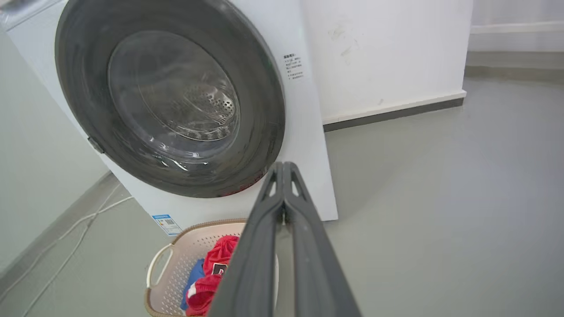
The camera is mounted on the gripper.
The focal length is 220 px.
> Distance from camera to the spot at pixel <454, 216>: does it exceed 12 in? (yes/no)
Yes.
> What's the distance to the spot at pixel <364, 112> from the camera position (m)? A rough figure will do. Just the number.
1.08
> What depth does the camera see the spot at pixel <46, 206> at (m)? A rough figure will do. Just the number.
1.01
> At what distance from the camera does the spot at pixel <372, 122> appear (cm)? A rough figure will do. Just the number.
111
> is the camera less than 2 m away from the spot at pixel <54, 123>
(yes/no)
Yes.
